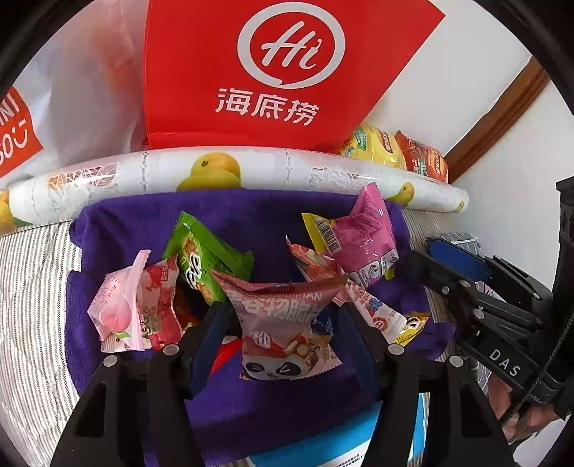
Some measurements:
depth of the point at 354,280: 19 cm.
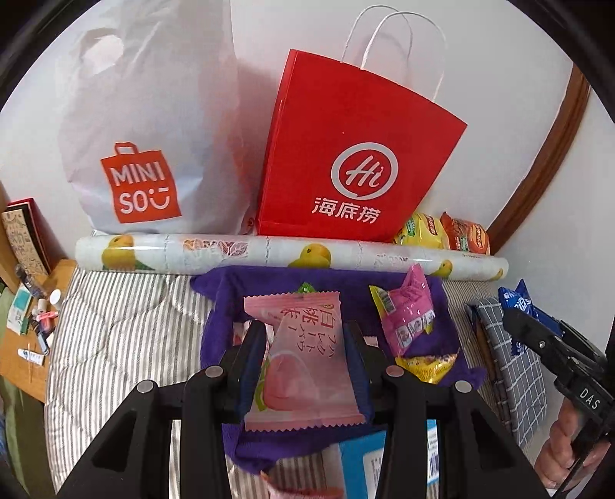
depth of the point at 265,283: 29 cm.
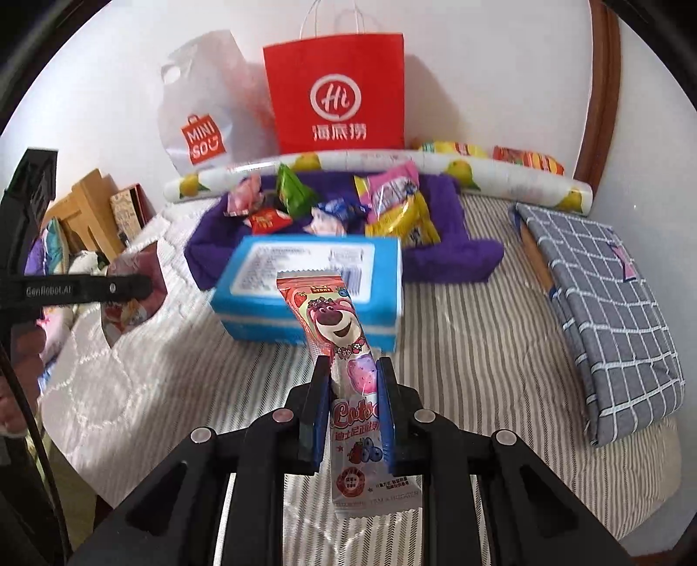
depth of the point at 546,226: 28 cm.
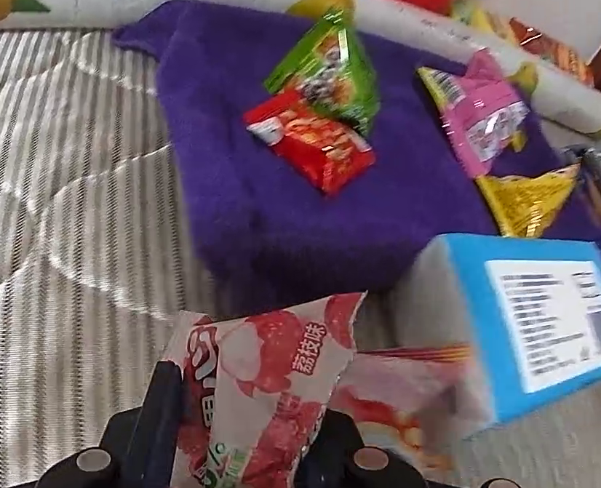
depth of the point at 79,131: 22 cm.
